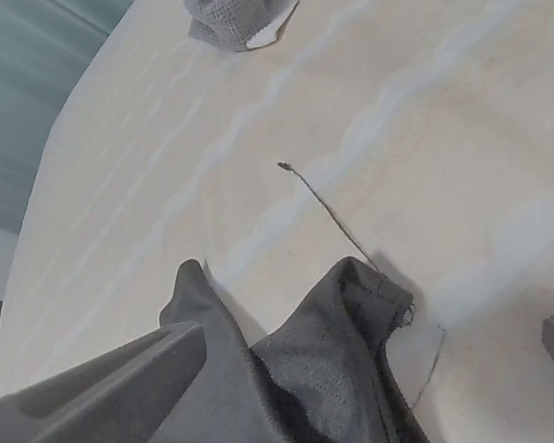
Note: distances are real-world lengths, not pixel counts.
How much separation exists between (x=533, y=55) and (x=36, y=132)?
2206 mm

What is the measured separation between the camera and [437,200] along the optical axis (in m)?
0.116

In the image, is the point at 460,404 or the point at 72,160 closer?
the point at 460,404

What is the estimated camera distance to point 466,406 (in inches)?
3.70

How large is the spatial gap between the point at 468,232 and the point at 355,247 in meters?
0.044

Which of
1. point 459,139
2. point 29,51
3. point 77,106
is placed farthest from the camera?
point 29,51

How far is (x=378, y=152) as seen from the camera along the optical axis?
14.1 centimetres

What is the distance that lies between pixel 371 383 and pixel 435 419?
0.022 metres

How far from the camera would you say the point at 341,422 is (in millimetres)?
116

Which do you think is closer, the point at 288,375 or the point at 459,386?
the point at 459,386

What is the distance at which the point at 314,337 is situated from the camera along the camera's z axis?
0.411ft

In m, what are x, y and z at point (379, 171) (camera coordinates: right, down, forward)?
(0.039, -0.019, 0.138)

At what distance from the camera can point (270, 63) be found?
225 mm

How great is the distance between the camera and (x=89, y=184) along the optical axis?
0.484m

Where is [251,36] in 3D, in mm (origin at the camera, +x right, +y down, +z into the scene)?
(-21, -125, 238)

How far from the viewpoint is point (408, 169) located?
0.420 ft

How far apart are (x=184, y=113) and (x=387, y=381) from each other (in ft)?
0.860

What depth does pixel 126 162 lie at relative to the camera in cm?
38.3

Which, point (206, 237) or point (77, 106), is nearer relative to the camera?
point (206, 237)

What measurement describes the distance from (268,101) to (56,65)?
1.707 meters

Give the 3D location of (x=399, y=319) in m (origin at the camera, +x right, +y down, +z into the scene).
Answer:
(0.038, 0.032, 0.115)

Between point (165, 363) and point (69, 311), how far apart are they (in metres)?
0.370

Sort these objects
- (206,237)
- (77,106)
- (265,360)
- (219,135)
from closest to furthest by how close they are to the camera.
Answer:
(265,360) < (206,237) < (219,135) < (77,106)
